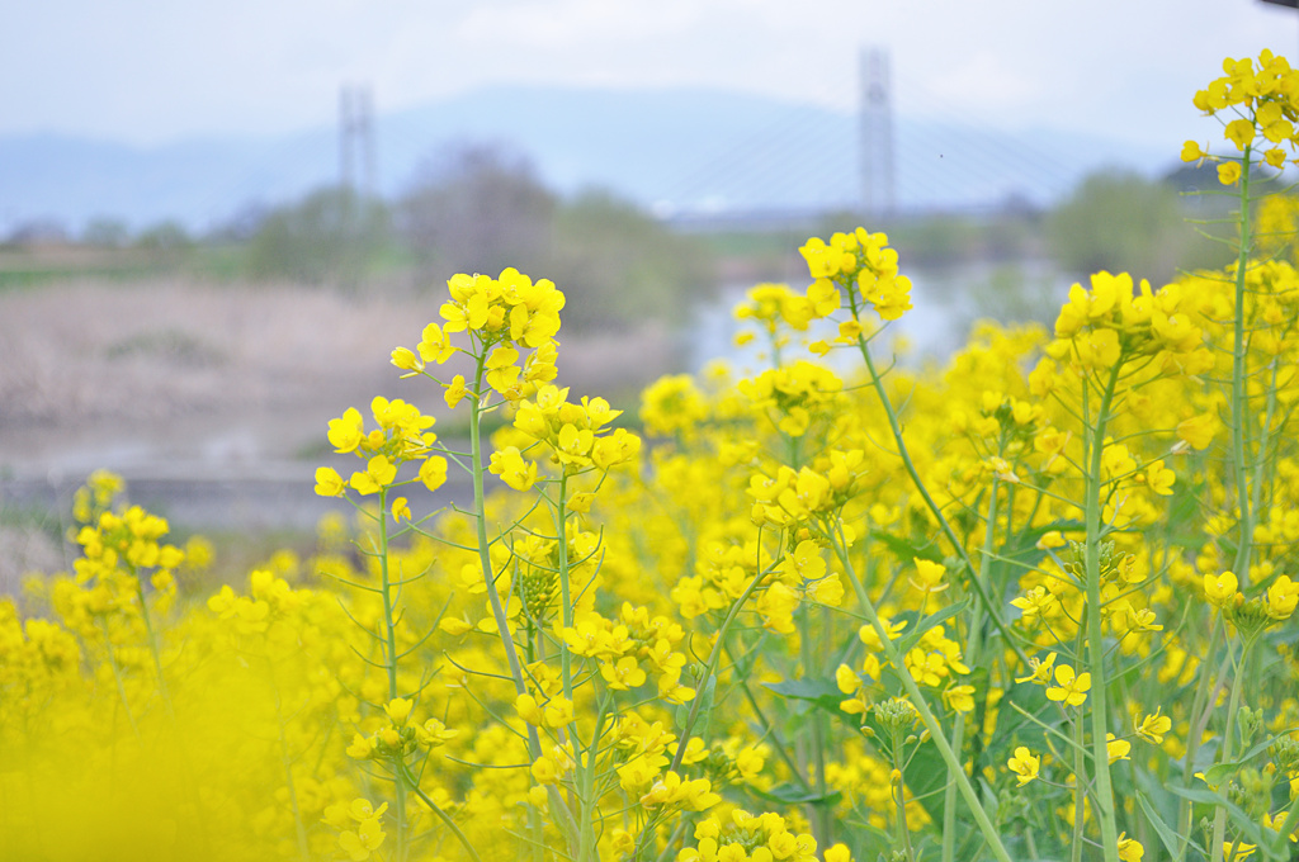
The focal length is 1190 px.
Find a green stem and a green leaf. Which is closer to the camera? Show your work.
Green stem: at (496, 602), depth ≈ 50.9 cm
Green leaf: at (798, 795), depth ≈ 60.2 cm
Compare the depths: 50.9 < 60.2
Closer to the camera: green stem
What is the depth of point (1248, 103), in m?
0.570
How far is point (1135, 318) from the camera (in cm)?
48.7
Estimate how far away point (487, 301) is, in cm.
50.7
